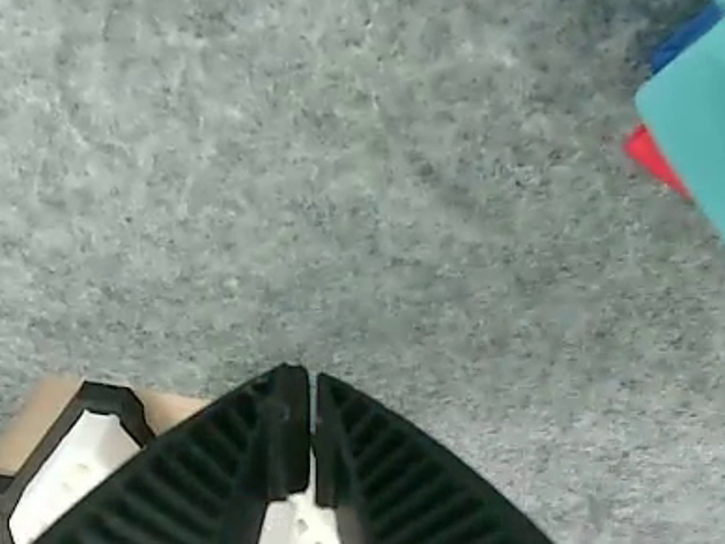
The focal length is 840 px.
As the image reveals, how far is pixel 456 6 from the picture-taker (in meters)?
0.156

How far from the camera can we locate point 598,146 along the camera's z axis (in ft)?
0.560

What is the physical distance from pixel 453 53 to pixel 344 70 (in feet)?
0.071

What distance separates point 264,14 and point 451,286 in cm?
7.6

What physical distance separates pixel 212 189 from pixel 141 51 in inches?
1.35

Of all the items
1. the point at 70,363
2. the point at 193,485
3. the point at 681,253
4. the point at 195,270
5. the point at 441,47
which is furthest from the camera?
the point at 70,363

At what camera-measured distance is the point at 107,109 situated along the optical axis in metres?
0.180

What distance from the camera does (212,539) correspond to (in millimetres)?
96

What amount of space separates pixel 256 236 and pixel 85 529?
109 mm

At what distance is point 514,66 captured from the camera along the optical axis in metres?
0.162

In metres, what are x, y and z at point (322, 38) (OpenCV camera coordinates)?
(-0.008, -0.046, 0.164)

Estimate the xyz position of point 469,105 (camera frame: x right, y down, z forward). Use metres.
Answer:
(0.022, -0.034, 0.169)

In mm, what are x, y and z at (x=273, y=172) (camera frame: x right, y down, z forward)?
(-20, -22, 185)

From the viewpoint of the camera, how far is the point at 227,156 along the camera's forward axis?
183 millimetres

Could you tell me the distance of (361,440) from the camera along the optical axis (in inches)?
4.58

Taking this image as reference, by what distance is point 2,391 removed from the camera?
0.798ft

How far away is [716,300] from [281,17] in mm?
115

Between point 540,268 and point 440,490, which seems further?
point 540,268

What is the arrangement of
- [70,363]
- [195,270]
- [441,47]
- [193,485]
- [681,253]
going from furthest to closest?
1. [70,363]
2. [195,270]
3. [681,253]
4. [441,47]
5. [193,485]

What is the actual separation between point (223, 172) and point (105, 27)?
38mm

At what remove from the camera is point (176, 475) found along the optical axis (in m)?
0.105

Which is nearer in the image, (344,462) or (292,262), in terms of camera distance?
(344,462)

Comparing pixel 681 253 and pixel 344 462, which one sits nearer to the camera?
pixel 344 462
